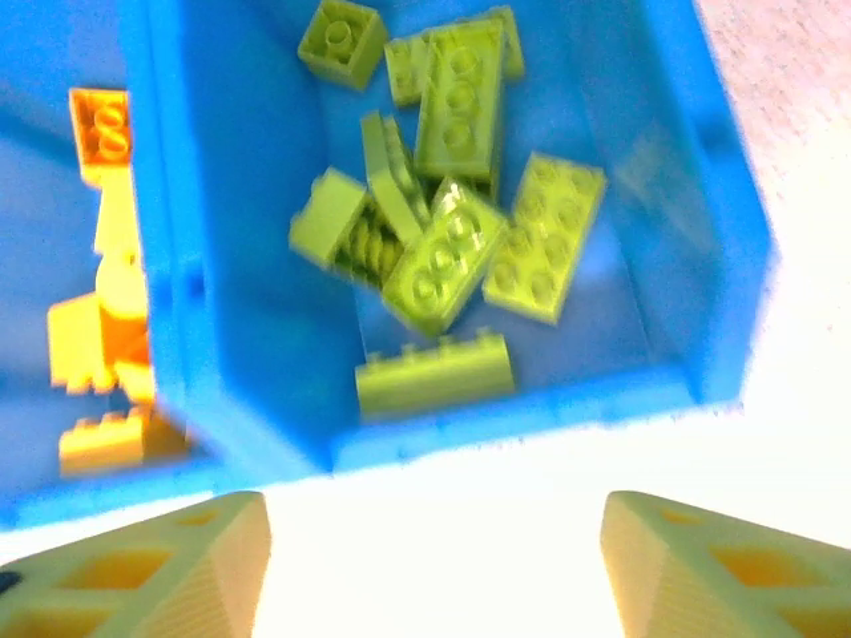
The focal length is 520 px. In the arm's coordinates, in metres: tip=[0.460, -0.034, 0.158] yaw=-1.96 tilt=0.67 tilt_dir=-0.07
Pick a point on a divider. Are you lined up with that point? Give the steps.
Divider: pixel (160, 200)
Where the gripper would land if lowered vertically: (511, 455)
Gap right in the picture ≈ -0.091 m
Gap up in the picture ≈ 0.083 m
Picture right, in the arm's axes = (cos(yaw), sin(yaw)) = (cos(-1.96), sin(-1.96)) = (-0.379, -0.925)
Picture up, in the arm's axes = (-sin(yaw), cos(yaw)) = (0.925, -0.379)
Move = gap right · picture right + gap up · picture up = -0.091 · (-0.379, -0.925) + 0.083 · (0.925, -0.379) = (0.111, 0.053) m
Target = tip + move = (0.460, -0.034) + (0.111, 0.053) = (0.571, 0.019) m
Length of the move = √(0.111² + 0.053²) = 0.123 m
Lined up (within 0.02 m)? 0.123 ≥ 0.02, so no
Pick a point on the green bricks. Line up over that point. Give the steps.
Green bricks: pixel (439, 239)
Where the gripper would land if lowered vertically: (511, 455)
Gap right in the picture ≈ -0.023 m
Gap up in the picture ≈ 0.090 m
Picture right, in the arm's axes = (cos(yaw), sin(yaw)) = (cos(-1.96), sin(-1.96)) = (-0.379, -0.925)
Picture up, in the arm's axes = (-sin(yaw), cos(yaw)) = (0.925, -0.379)
Move = gap right · picture right + gap up · picture up = -0.023 · (-0.379, -0.925) + 0.090 · (0.925, -0.379) = (0.092, -0.013) m
Target = tip + move = (0.460, -0.034) + (0.092, -0.013) = (0.552, -0.047) m
Length of the move = √(0.092² + (-0.013)²) = 0.093 m
Lined up before the move (within 0.02 m)? 0.093 ≥ 0.02, so no
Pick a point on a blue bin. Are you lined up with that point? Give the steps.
Blue bin: pixel (439, 425)
Where the gripper would land if lowered vertically: (511, 455)
Gap right in the picture ≈ -0.019 m
Gap up in the picture ≈ 0.014 m
Picture right, in the arm's axes = (cos(yaw), sin(yaw)) = (cos(-1.96), sin(-1.96)) = (-0.379, -0.925)
Picture up, in the arm's axes = (-sin(yaw), cos(yaw)) = (0.925, -0.379)
Move = gap right · picture right + gap up · picture up = -0.019 · (-0.379, -0.925) + 0.014 · (0.925, -0.379) = (0.020, 0.012) m
Target = tip + move = (0.460, -0.034) + (0.020, 0.012) = (0.480, -0.022) m
Length of the move = √(0.020² + 0.012²) = 0.023 m
Lined up (within 0.02 m)? 0.023 ≥ 0.02, so no
